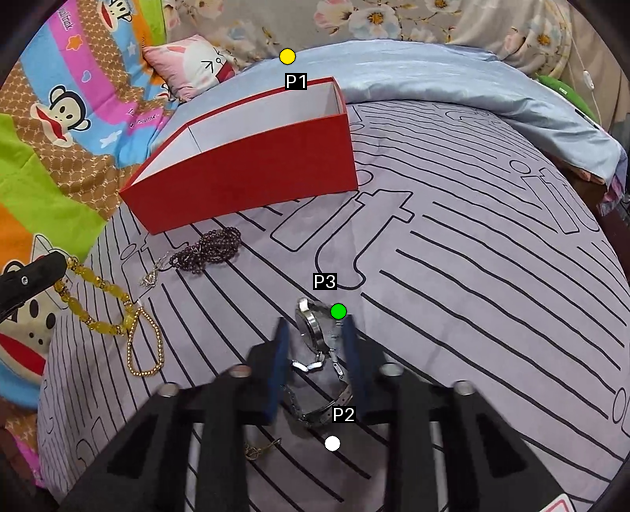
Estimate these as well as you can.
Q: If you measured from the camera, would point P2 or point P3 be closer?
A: point P2
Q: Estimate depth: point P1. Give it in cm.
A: roughly 76 cm
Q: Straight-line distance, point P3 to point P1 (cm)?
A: roughly 112 cm
